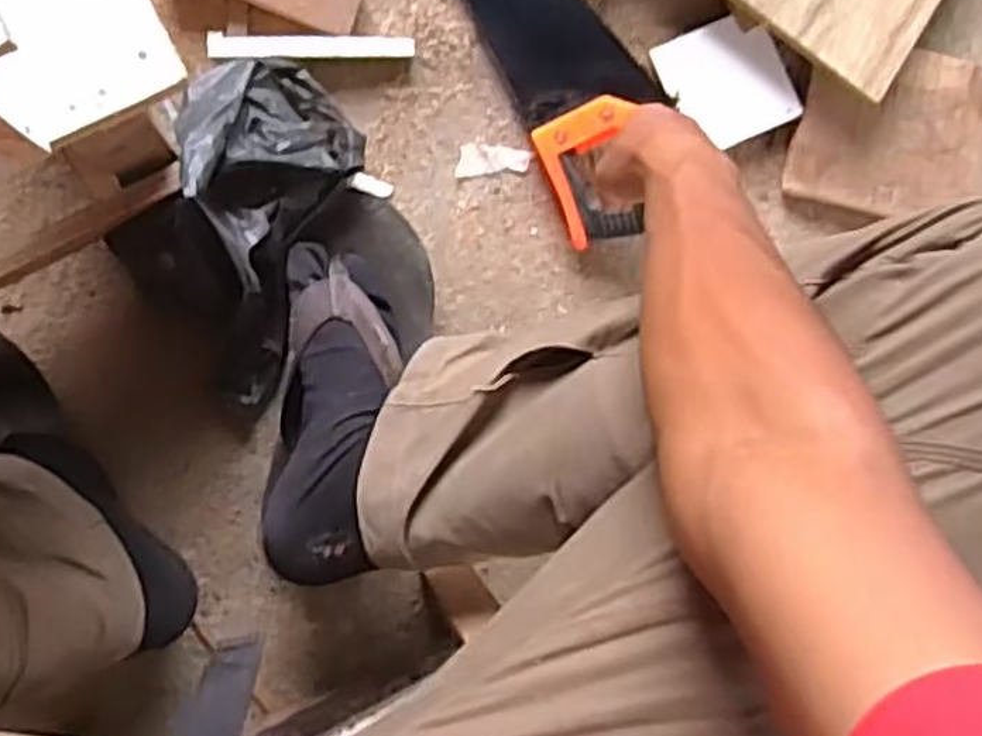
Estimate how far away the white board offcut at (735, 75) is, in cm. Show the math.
Edges: (703, 25), (754, 140)
Physical size ≈ 10.2 cm
Size in pixels = √((754 - 703)² + (140 - 25)²) = 126 px
Focal length ≈ 930 px
Distance from the camera = focal length × physical size / size in pixels = 930 × 10.2 / 126 = 75.3 cm
